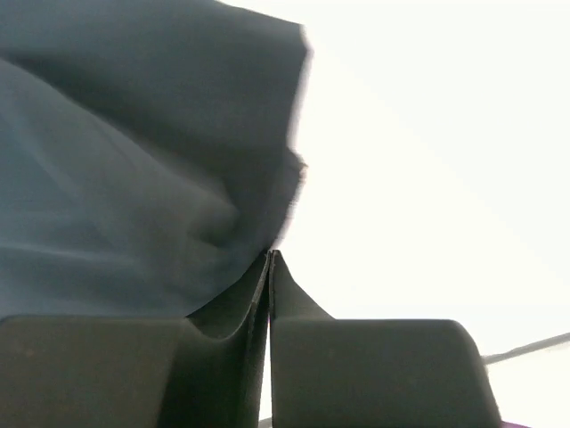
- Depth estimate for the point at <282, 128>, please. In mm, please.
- 154 millimeters
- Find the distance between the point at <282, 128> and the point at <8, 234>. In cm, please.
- 12.7 centimeters
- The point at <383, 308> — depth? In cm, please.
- 25.5 centimeters
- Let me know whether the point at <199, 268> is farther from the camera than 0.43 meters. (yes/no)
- no
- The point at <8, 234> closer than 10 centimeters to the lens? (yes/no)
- no
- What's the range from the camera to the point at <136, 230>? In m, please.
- 0.156 meters
